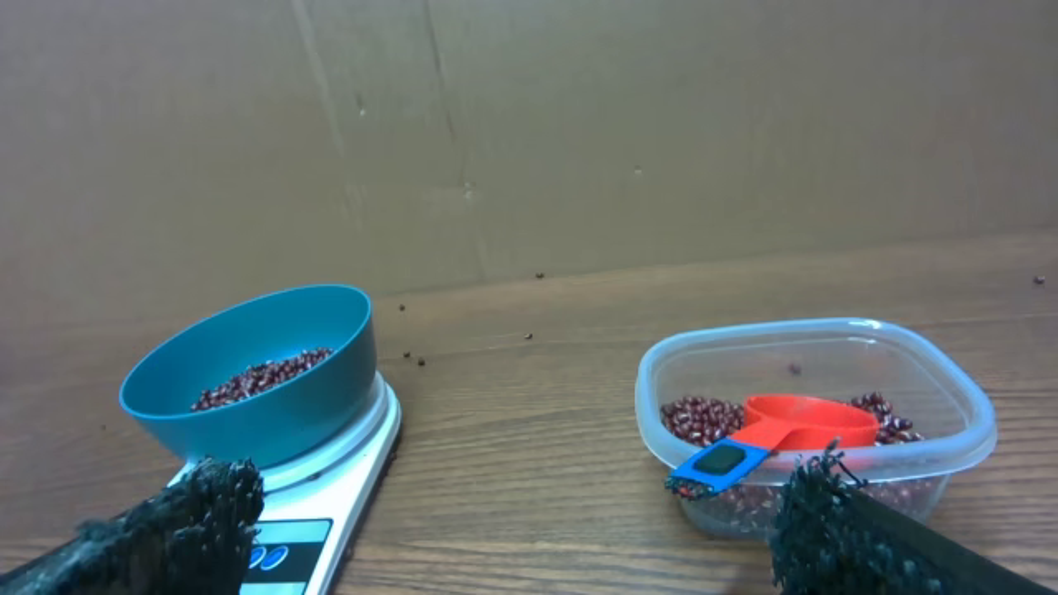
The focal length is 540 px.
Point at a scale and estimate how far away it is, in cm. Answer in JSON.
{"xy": [321, 486], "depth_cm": 34.5}
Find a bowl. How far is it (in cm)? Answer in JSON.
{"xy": [266, 428], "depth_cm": 31.9}
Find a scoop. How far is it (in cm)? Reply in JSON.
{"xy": [829, 418], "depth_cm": 28.1}
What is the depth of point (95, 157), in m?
0.66
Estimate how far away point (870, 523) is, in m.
0.07
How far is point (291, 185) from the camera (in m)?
0.64
